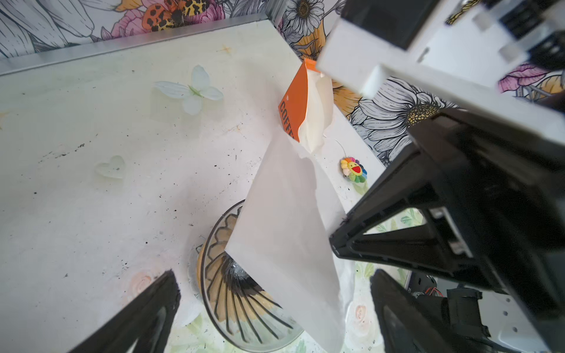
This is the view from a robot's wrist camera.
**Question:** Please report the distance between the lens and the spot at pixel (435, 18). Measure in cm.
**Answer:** 7.1 cm

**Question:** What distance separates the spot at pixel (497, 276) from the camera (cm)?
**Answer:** 8.7 cm

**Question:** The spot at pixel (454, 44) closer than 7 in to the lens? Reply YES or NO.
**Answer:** YES

